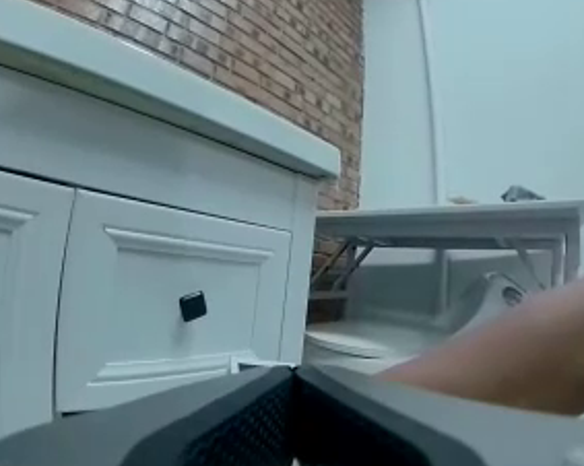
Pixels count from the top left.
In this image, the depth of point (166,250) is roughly 12.7 in.
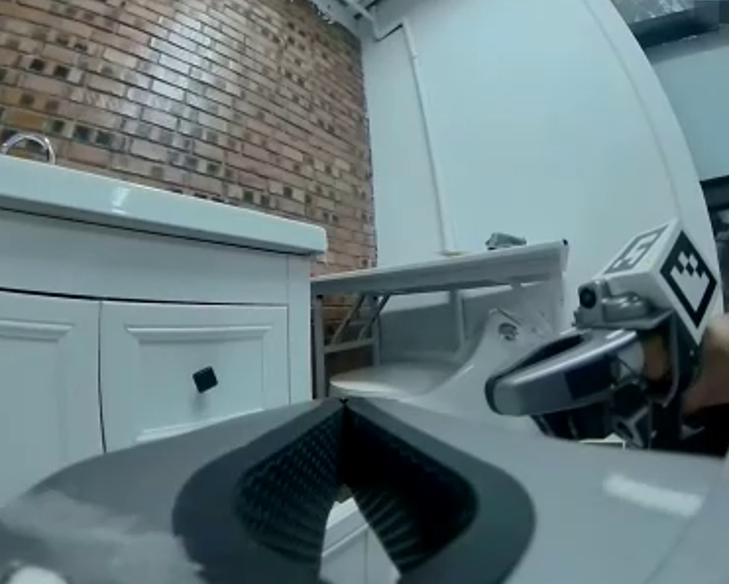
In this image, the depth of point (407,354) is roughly 50.8 in.
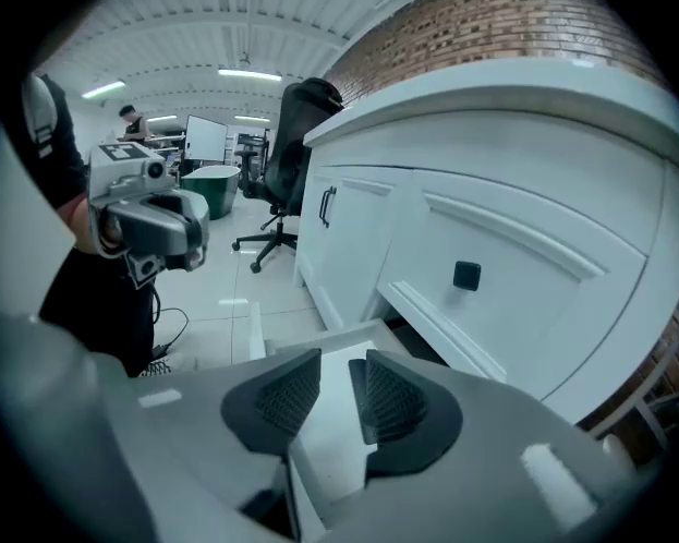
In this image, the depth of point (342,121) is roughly 12.6 in.
